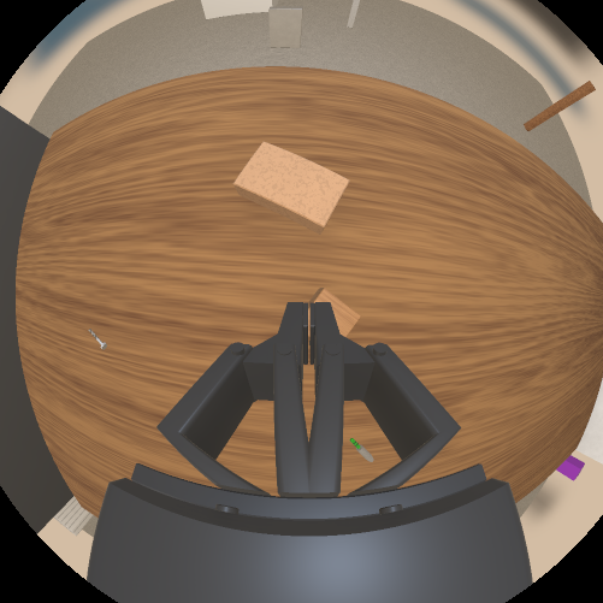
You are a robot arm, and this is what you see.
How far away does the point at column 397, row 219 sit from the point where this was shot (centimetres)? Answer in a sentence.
The point at column 397, row 219 is at a depth of 16.3 centimetres.

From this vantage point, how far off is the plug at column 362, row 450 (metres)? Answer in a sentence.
The range from the camera to the plug at column 362, row 450 is 0.165 metres.

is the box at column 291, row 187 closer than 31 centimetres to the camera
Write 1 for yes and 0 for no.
1

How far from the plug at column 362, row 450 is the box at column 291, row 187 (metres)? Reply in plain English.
Straight-line distance, the box at column 291, row 187 to the plug at column 362, row 450: 0.216 metres.

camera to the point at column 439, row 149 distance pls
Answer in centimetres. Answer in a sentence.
The point at column 439, row 149 lies at roughly 16.1 centimetres from the camera.

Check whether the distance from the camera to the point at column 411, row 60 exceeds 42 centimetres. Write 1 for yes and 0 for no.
1

